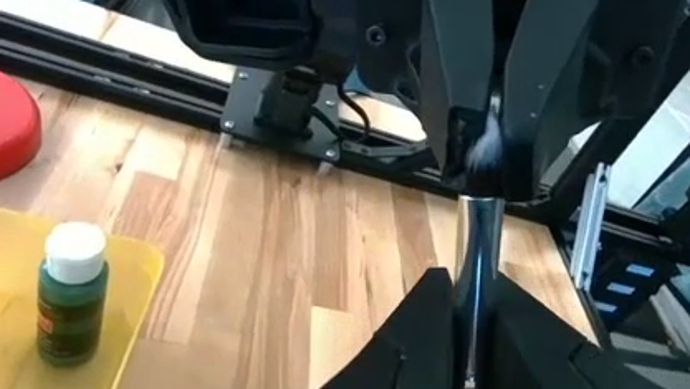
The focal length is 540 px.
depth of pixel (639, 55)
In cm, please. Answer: 11 centimetres
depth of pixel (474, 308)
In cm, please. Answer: 9 centimetres
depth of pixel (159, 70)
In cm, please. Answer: 61 centimetres
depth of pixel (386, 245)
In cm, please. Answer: 55 centimetres
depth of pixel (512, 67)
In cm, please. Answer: 9 centimetres
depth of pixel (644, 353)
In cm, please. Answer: 191 centimetres
